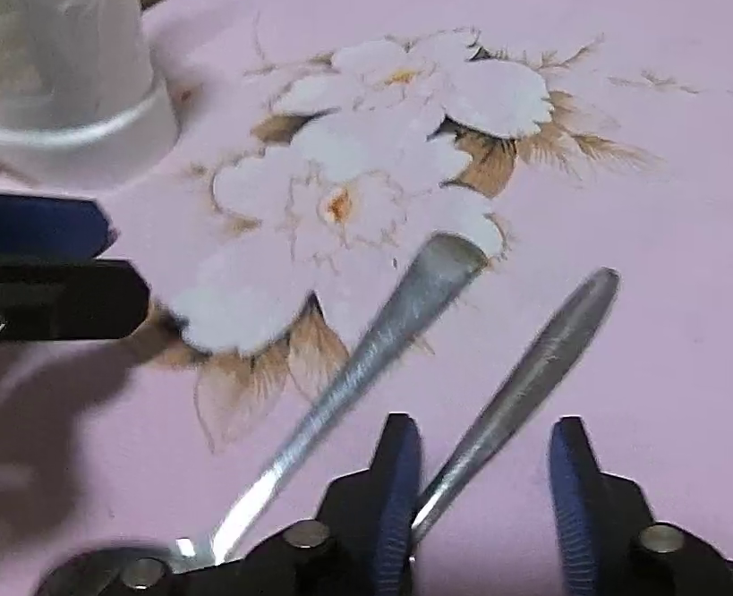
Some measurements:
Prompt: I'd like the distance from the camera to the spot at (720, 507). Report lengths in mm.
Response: 101

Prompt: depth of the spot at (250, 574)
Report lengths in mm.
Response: 73

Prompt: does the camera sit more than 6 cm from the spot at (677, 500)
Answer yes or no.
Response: yes

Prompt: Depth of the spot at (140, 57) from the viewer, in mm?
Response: 177

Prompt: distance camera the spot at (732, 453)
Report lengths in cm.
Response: 10.8

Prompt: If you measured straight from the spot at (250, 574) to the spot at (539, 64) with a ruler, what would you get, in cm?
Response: 21.0

